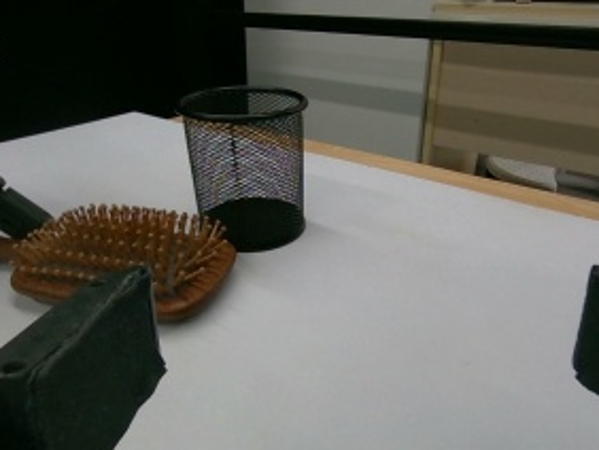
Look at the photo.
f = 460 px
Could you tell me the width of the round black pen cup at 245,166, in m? roughly 0.077 m
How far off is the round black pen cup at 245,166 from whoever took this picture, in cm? roughly 30.5 cm
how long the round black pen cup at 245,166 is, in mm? roughly 129 mm
